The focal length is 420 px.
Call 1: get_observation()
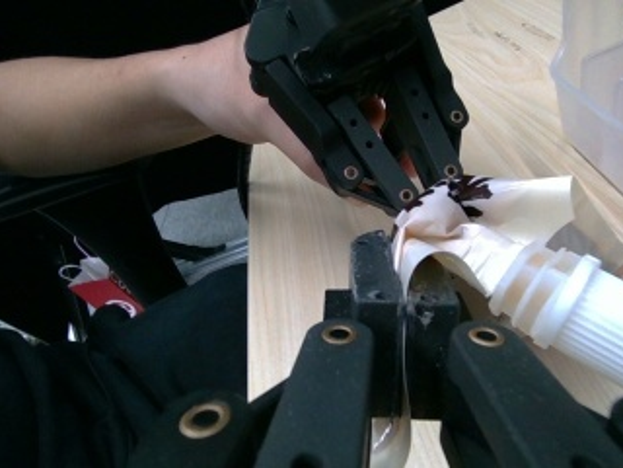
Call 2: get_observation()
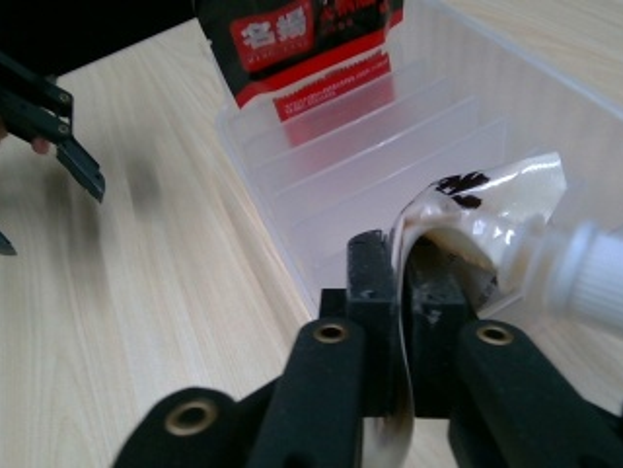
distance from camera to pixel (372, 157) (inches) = 9
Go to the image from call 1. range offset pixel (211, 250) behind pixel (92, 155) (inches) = 42
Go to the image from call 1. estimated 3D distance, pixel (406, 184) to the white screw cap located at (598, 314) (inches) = 4
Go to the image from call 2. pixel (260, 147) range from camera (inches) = 10
